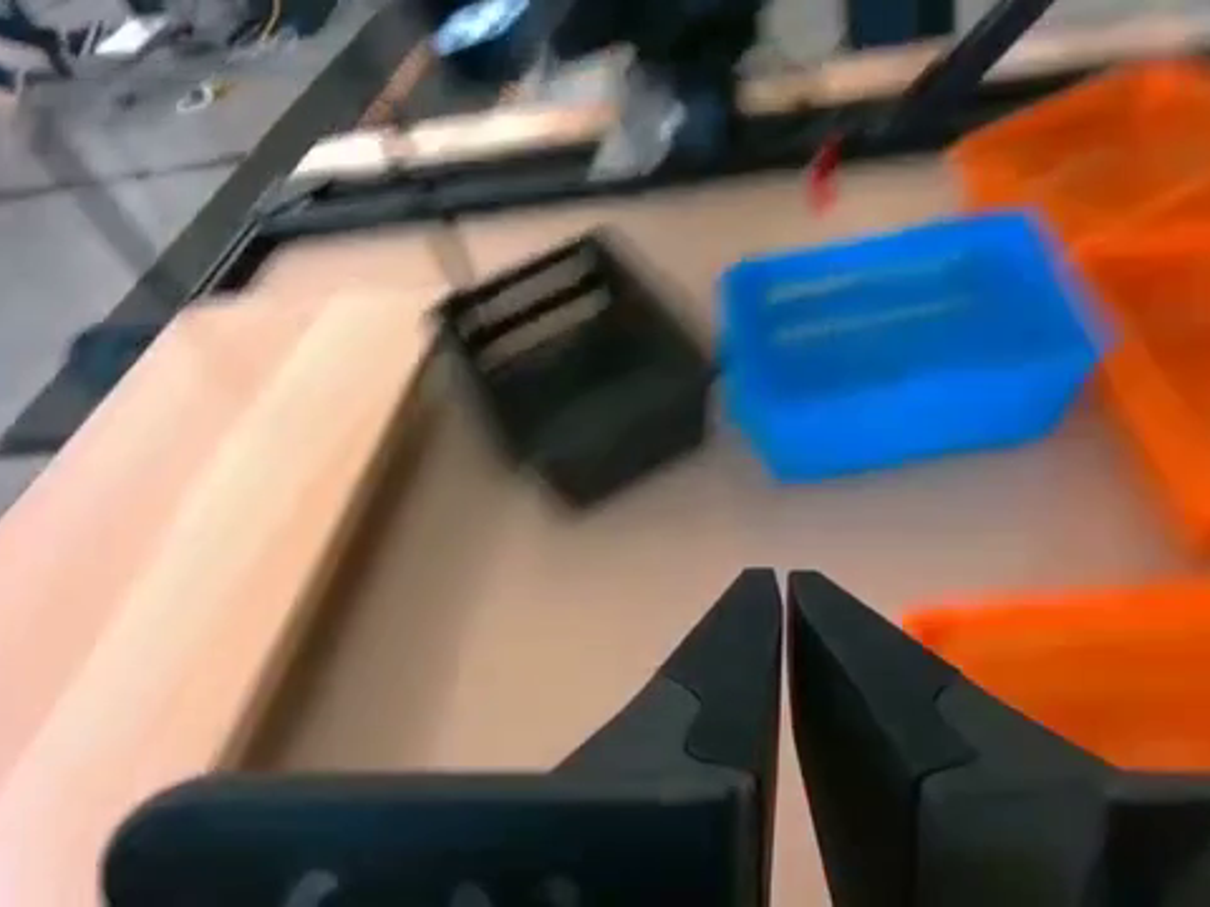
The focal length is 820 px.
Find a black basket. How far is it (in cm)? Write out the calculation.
Pixel: (586, 361)
Endpoints: (489, 415), (676, 321)
Size in the image = sqrt((676 - 489)^2 + (415 - 321)^2) = 209 px
Physical size ≈ 11.4 cm
Depth = focal length * physical size / size in the image = 820 * 11.4 / 209 = 44.7 cm
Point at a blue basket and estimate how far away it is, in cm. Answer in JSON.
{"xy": [911, 338], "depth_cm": 42.0}
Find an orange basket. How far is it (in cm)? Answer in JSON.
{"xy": [1168, 139], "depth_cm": 46.5}
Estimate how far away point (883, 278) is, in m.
0.407
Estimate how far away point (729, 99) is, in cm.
54.0
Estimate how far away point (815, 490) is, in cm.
37.8
